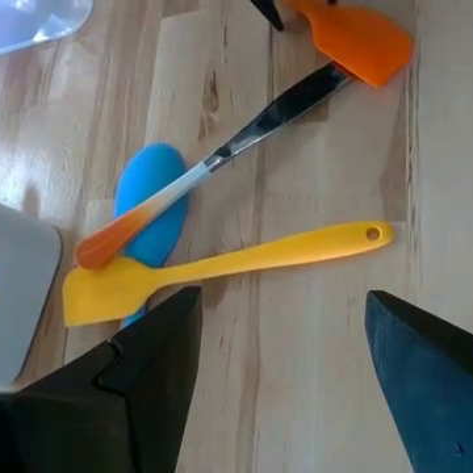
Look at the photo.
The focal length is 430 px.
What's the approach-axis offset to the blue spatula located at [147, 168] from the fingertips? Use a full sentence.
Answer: Along the tool axis, the blue spatula located at [147, 168] sits beyond the tool tip by 18.8 cm.
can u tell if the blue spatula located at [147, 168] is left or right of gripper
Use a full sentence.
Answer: For alignment with the blue spatula located at [147, 168], the direction of travel is left.
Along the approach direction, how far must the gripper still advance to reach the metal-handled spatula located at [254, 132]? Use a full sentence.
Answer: Along where the gripper points, the separation between its tips and the metal-handled spatula located at [254, 132] is 17.0 cm.
